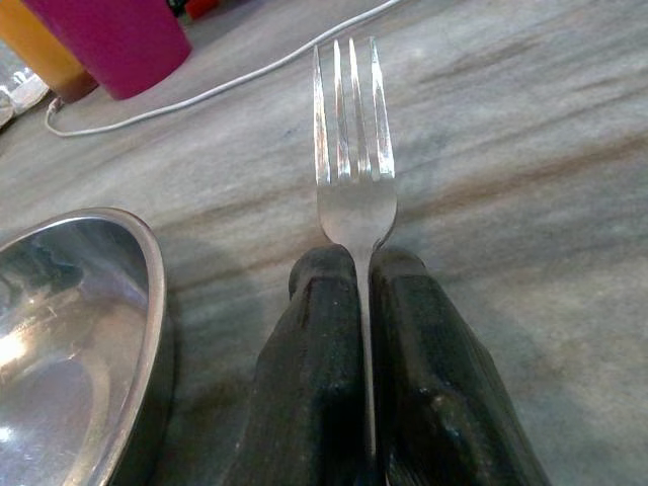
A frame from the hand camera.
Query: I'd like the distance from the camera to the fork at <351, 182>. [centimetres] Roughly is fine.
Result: That's 13 centimetres.
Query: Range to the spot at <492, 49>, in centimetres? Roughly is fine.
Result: Looks like 16 centimetres.
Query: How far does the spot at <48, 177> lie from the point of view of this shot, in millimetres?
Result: Roughly 284 millimetres.
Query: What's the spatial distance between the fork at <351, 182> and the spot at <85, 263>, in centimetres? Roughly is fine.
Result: About 10 centimetres, straight-line.
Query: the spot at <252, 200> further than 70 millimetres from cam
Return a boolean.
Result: true
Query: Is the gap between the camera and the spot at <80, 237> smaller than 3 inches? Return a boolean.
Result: false
